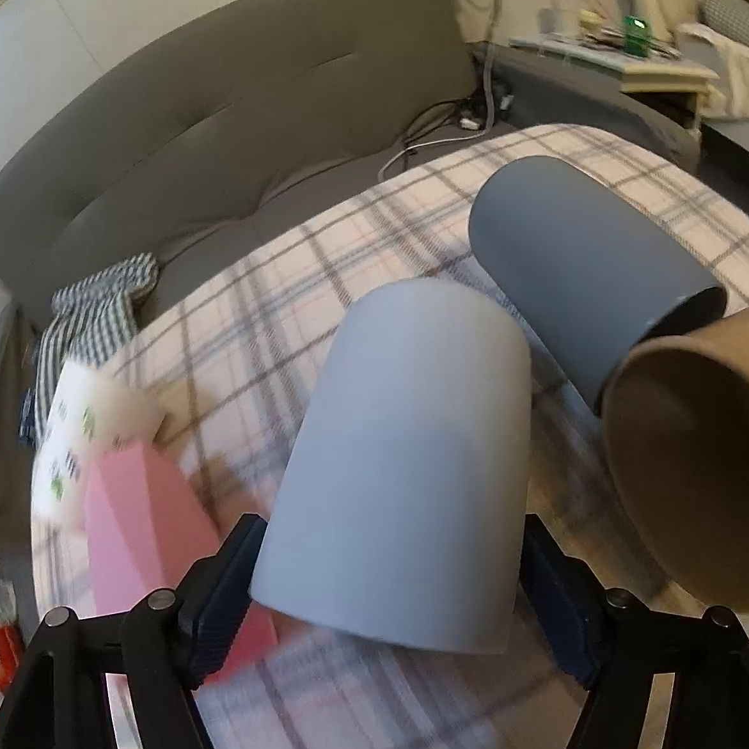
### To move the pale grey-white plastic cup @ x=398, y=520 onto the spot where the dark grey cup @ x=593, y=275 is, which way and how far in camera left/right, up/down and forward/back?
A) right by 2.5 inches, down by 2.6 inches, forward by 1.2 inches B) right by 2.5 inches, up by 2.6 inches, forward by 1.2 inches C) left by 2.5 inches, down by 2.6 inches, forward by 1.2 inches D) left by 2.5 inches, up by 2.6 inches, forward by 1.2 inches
B

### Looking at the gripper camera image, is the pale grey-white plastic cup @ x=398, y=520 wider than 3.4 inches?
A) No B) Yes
A

